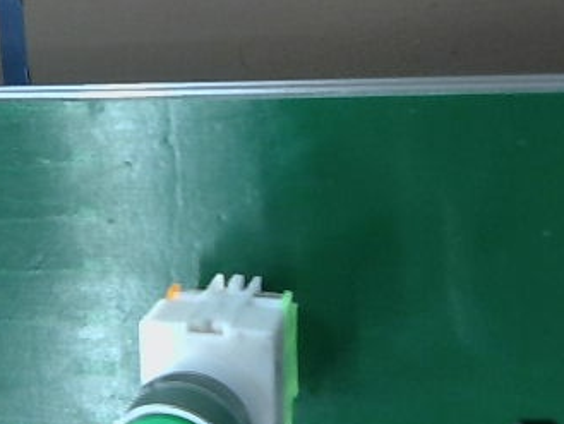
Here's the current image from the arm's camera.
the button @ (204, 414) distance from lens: 17 cm
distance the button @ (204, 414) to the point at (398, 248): 6 cm
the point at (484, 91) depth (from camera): 18 cm
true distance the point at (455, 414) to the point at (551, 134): 7 cm
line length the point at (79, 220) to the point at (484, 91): 11 cm
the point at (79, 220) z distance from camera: 21 cm
